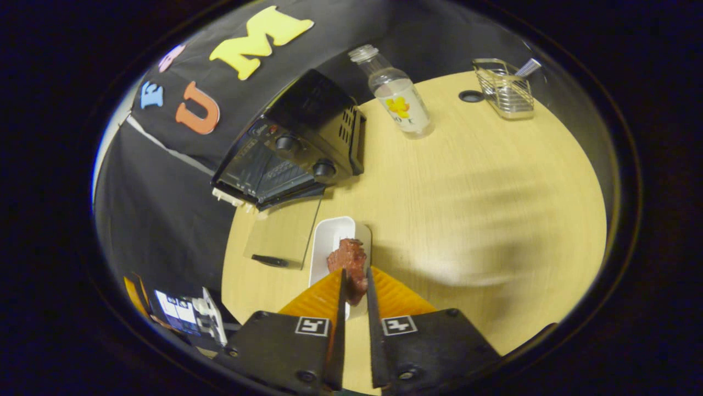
### Check whether the spot at x=340, y=234 lies at a greater depth than the round pale wooden table at x=494, y=181.
Yes

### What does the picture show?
A fisheye view of a gripper with orange-yellow fingers at a piece of reddish-brown food by a white dish, on a table with a black toaster oven, a bottle and a wire basket.

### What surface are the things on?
They are on a pale wooden table.

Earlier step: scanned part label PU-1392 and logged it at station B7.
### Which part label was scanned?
PU-1392

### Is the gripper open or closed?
Partly open, around the food

